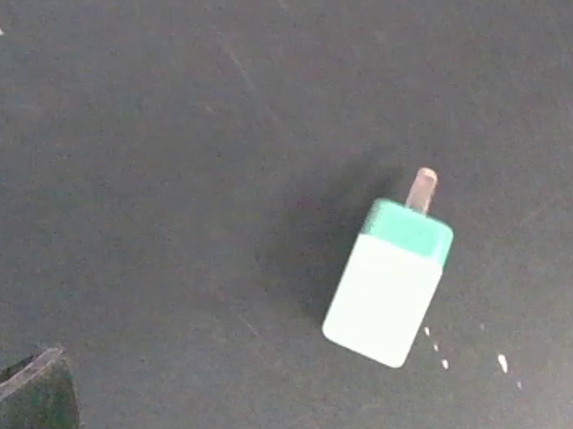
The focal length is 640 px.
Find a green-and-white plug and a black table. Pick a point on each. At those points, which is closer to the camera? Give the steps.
Green-and-white plug: pixel (389, 284), depth ~ 18.7 cm
Black table: pixel (91, 190), depth ~ 22.8 cm
Depths: 18.7 < 22.8
Closer: green-and-white plug
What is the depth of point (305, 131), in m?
0.237
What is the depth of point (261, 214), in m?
0.230
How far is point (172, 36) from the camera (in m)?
0.243
